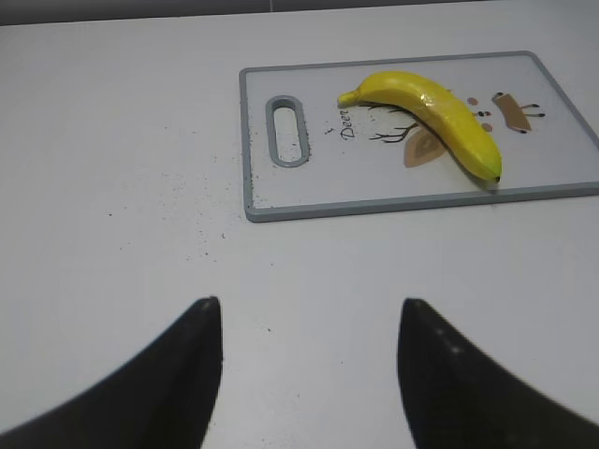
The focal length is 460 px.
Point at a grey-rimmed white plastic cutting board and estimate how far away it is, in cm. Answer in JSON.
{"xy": [357, 170], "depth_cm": 45.6}
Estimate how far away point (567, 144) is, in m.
0.467
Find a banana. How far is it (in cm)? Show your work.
Position in the image: (435, 107)
Edge pixels: (363, 82), (499, 151)
Span in pixels = √((499 − 363)² + (151 − 82)²) = 153 px
Real span ≈ 16.1 cm
Distance = focal length × real span / span in pixels = 460 × 16.1 / 153 = 48.4 cm
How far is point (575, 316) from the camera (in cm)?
35.6
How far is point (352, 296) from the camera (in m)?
0.374
